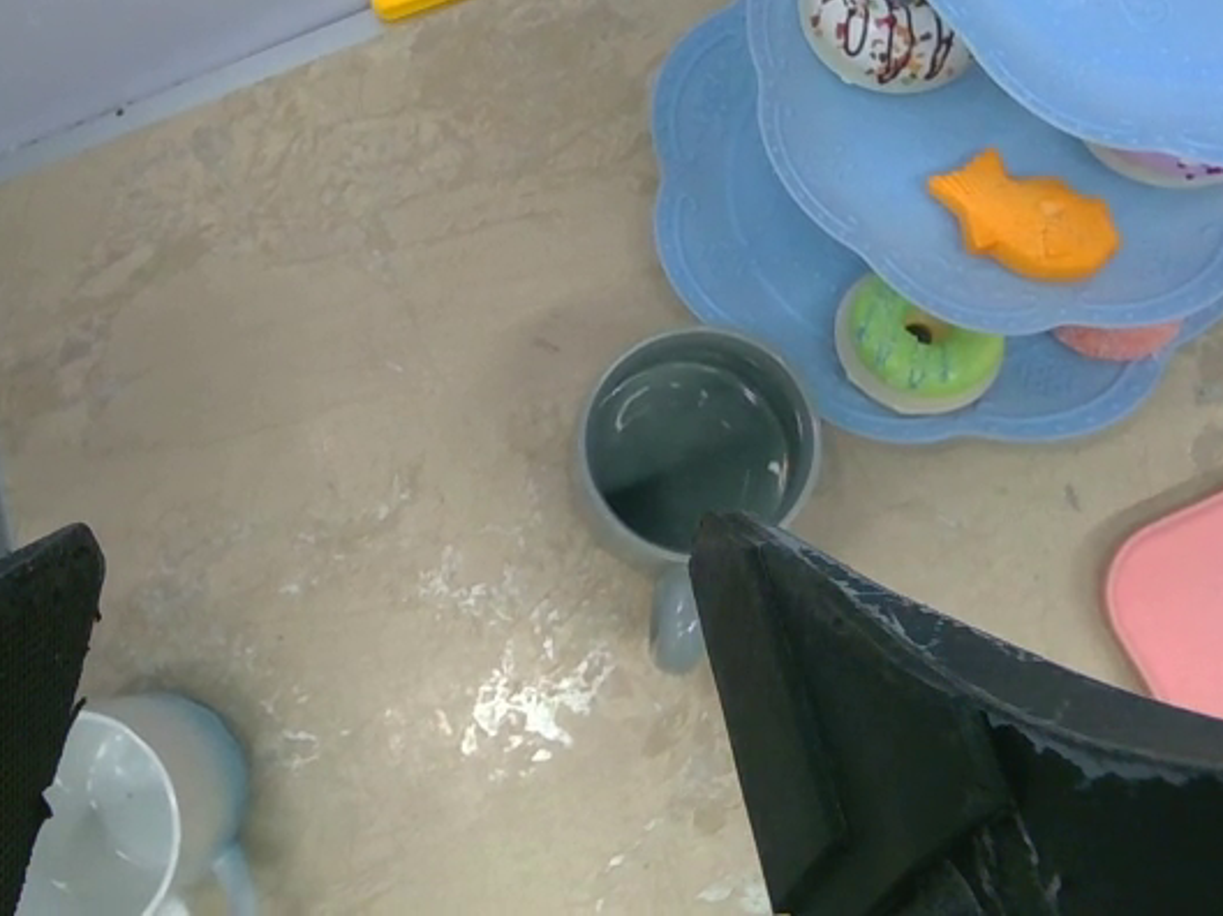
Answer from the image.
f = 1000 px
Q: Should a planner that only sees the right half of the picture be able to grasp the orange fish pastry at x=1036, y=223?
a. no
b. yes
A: b
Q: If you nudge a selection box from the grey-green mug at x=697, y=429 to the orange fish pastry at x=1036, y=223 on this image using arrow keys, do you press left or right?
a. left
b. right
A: b
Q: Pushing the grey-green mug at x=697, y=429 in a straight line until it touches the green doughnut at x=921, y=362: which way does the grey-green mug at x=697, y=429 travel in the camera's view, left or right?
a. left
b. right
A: b
